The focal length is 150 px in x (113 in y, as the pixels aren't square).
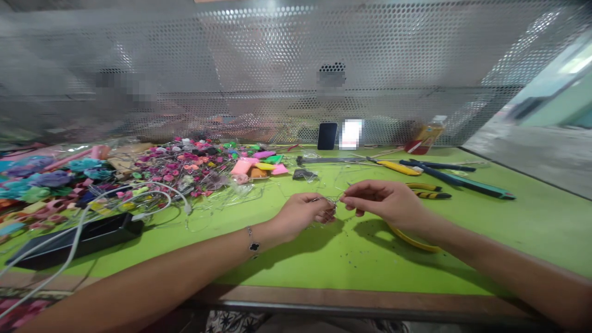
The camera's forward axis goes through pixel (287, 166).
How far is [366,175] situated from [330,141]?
246 mm

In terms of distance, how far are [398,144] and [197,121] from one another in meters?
1.099

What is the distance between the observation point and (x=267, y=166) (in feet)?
1.551

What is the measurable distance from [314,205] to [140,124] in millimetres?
1002

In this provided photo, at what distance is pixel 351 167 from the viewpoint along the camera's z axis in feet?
1.666

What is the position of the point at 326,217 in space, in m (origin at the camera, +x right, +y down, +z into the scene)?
(0.074, 0.130, 0.279)

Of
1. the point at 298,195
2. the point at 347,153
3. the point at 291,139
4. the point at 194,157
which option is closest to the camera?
the point at 298,195

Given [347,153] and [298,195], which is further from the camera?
[347,153]

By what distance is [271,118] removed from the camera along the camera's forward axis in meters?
0.981

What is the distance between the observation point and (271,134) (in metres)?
0.818

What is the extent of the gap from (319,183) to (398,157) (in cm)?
38.1

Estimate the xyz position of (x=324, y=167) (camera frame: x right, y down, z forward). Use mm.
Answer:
(126, 4, 507)

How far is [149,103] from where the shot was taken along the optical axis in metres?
1.075

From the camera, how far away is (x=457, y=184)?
1.309ft

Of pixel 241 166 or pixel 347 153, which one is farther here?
pixel 347 153

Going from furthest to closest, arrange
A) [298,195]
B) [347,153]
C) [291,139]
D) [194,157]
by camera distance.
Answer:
1. [291,139]
2. [347,153]
3. [194,157]
4. [298,195]

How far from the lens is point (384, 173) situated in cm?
47.0

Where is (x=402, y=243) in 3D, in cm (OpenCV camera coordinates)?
(20.8, 18.4, 26.4)

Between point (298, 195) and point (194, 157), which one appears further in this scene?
point (194, 157)

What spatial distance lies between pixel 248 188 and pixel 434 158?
0.696m

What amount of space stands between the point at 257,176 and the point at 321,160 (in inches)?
10.07

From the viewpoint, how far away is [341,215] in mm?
319

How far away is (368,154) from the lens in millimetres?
599
